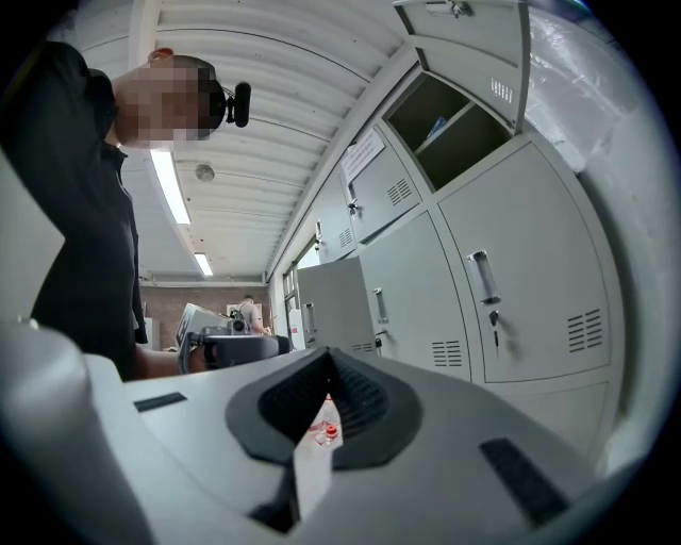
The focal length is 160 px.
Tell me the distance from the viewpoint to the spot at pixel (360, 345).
About 20.5 inches.
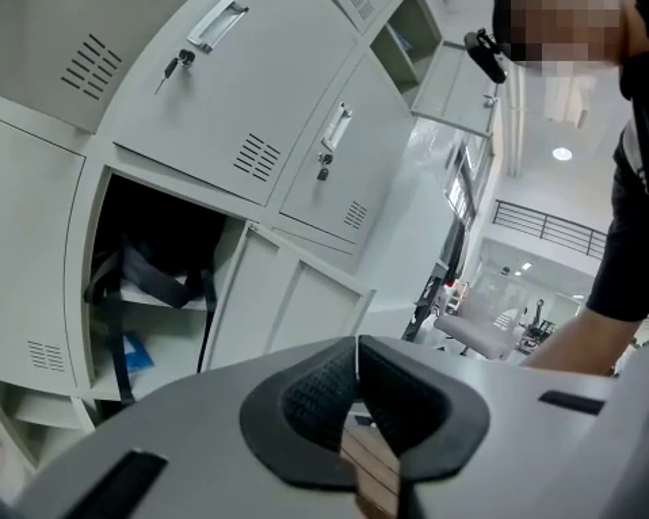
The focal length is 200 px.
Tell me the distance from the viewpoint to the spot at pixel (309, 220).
About 17.4 inches.
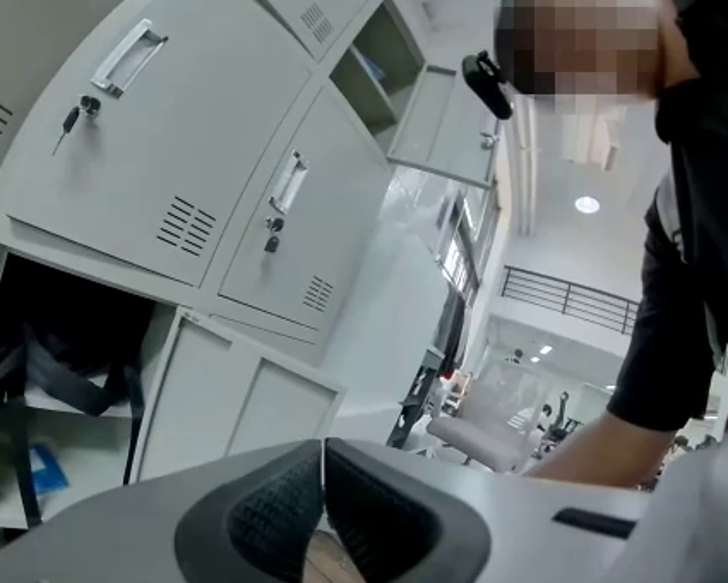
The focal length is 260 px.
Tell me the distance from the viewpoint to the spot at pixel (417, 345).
About 36.3 inches.
